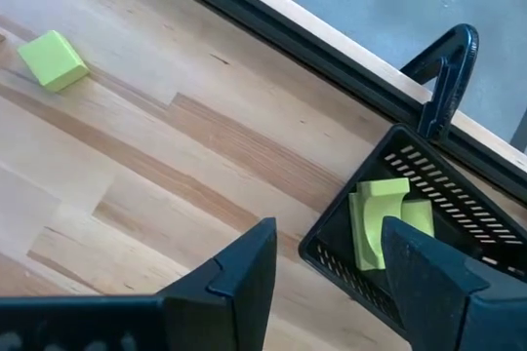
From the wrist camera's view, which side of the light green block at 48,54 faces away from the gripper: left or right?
Left
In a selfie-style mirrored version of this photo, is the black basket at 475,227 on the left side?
Yes
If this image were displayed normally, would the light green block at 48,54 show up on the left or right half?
Left
